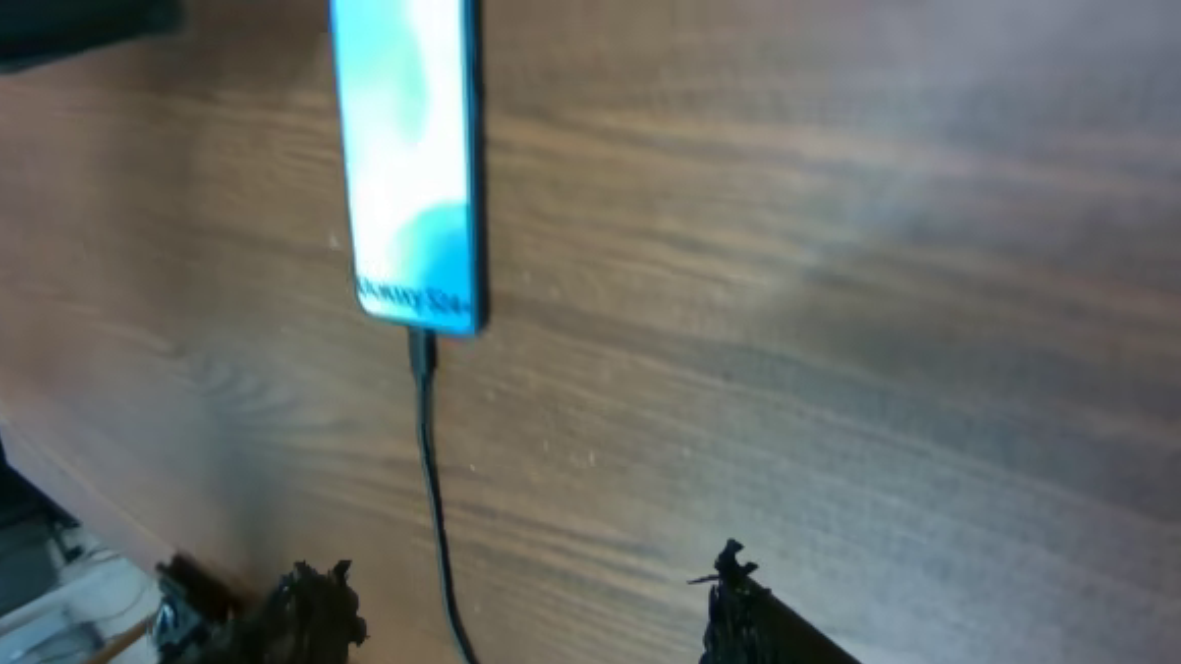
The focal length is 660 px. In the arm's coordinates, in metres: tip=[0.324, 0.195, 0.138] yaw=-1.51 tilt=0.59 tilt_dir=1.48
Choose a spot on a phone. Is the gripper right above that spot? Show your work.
Phone: at (408, 153)
Where the gripper would land: (795, 343)
Error right in the image ≈ -0.160 m
Error up in the image ≈ 0.055 m
Image right, in the arm's axes = (cos(yaw), sin(yaw)) = (cos(-1.51), sin(-1.51)) = (0.061, -0.998)
Image up, in the arm's axes = (-sin(yaw), cos(yaw)) = (0.998, 0.061)
Move = error right × image right + error up × image up = -0.160 × (0.061, -0.998) + 0.055 × (0.998, 0.061) = (0.045, 0.163) m
Goal = tip + move = (0.324, 0.195) + (0.045, 0.163) = (0.369, 0.358) m
Length of the move = √(0.045² + 0.163²) = 0.169 m
Lined up (within 0.02 m)? 0.169 ≥ 0.02, so no
